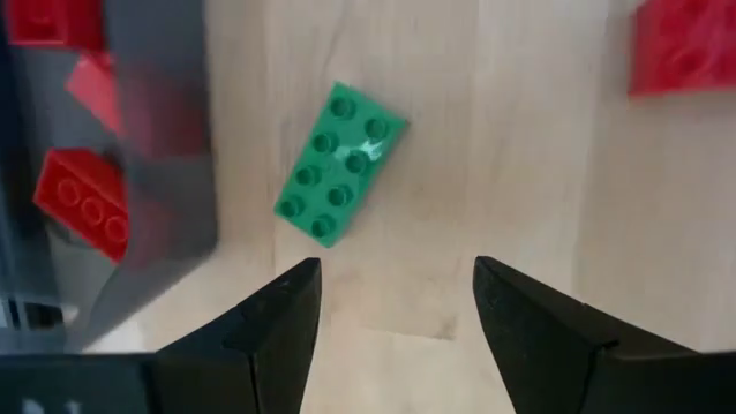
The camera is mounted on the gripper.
Prompt: Work out how far the spot at pixel column 89, row 228 is from the camera's viewpoint. In centimeters, please.
Response: 18.5 centimeters

Prompt: Work out how far the grey bin @ column 149, row 172 is from the camera's viewpoint. In centimeters, please.
Response: 14.6 centimeters

Prompt: Work out how far the green block @ column 342, row 164 is from the camera's viewpoint. In centimeters, please.
Response: 14.8 centimeters

Prompt: Work out how far the spot at pixel column 79, row 81 is from the camera's viewpoint. In centimeters, please.
Response: 15.7 centimeters

Prompt: Work out how far the spot at pixel column 354, row 317 is from the camera's viewpoint. In centimeters, please.
Response: 18.5 centimeters

Prompt: Work out how far the spot at pixel column 490, row 224 is from the camera's viewpoint. In centimeters, please.
Response: 15.8 centimeters

